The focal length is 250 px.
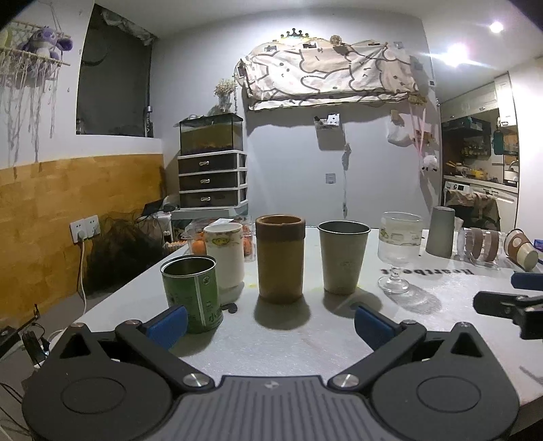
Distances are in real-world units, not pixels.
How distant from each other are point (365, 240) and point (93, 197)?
1101 mm

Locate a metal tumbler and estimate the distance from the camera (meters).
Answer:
[343,256], 0.358 meters

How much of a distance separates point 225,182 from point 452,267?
1.042m

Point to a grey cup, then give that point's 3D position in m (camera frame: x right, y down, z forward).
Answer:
[440,231], at (0.404, -0.037, 0.505)

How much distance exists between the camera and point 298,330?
0.306 meters

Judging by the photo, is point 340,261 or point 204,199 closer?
point 340,261

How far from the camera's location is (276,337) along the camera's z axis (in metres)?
0.296

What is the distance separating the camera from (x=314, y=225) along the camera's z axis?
140.6 centimetres

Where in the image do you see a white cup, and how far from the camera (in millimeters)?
[225,254], 394 millimeters

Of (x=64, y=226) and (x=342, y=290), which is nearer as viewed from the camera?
(x=342, y=290)

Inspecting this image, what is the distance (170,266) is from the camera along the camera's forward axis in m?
0.323

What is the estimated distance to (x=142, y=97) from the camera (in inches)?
49.52

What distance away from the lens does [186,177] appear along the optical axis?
1224mm

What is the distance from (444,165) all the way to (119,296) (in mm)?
3818

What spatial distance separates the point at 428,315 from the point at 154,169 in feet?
4.959

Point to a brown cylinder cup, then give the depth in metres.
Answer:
(280, 258), 0.350 metres

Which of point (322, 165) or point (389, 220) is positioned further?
point (322, 165)

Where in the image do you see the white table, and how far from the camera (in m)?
(272, 343), 0.284 m

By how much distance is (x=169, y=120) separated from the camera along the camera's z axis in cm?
136.0

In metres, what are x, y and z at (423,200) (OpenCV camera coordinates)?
(0.864, -0.265, 1.228)

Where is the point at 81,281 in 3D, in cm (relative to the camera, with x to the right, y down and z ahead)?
(-77.6, 13.9, 81.7)

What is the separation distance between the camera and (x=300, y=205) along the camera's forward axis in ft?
4.556

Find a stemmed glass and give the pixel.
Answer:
(399, 249)
